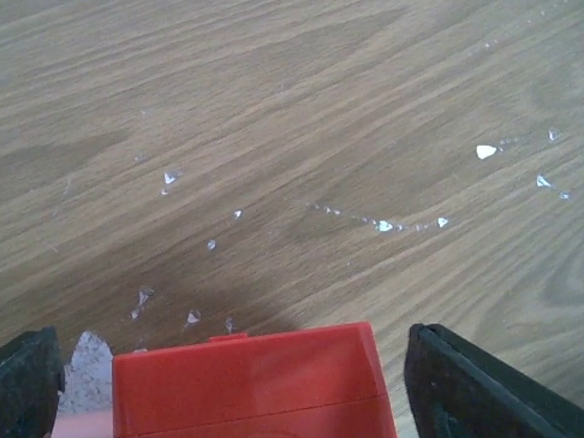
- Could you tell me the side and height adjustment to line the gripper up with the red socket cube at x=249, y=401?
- Right: 0.00 m, down: 0.01 m.
